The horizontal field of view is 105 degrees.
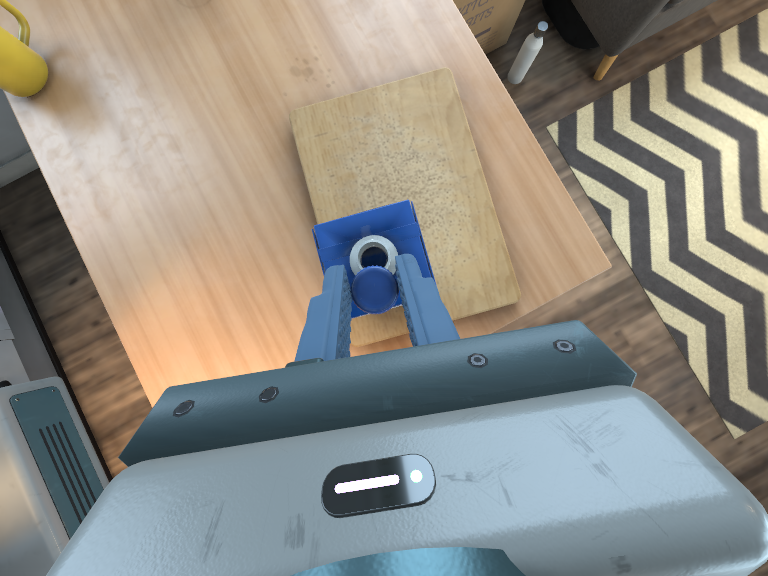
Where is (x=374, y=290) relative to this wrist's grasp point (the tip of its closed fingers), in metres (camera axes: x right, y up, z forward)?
(0.001, -0.008, -0.004)

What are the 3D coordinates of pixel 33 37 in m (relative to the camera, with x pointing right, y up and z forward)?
(-0.560, 0.401, 0.473)

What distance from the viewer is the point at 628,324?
1309 millimetres

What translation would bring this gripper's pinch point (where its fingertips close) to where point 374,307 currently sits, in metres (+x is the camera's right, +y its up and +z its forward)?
(0.001, -0.017, -0.005)

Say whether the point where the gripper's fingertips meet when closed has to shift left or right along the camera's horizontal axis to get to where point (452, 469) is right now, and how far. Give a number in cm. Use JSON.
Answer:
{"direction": "right", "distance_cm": 1.8}

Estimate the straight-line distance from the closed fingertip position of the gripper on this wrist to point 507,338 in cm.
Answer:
9.8

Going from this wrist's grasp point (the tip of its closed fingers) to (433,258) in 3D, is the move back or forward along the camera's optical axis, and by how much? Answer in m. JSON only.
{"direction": "forward", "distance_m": 0.253}

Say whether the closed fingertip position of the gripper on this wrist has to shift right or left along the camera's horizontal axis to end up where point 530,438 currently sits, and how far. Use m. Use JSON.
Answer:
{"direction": "right", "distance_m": 0.032}

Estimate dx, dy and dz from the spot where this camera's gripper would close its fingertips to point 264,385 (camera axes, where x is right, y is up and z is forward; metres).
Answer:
(-0.023, -0.031, -0.090)

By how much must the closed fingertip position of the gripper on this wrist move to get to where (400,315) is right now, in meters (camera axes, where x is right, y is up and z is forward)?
(0.029, -0.045, 0.249)

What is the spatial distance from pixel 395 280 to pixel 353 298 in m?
0.025

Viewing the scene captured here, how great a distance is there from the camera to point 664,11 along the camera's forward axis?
1.068 m

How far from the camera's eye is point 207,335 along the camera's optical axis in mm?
439

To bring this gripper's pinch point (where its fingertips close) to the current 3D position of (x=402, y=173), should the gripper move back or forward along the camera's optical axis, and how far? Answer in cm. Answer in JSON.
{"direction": "forward", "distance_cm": 26.2}

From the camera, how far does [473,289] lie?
0.413 m

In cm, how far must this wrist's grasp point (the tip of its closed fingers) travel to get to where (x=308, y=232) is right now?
31.1

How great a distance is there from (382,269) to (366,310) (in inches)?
0.93

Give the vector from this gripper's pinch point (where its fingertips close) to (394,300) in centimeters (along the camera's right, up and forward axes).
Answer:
(1.2, -1.3, -0.5)

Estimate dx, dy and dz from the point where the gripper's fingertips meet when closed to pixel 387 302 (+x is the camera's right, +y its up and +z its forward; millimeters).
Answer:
(8, -14, -5)

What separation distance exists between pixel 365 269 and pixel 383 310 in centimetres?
2.4
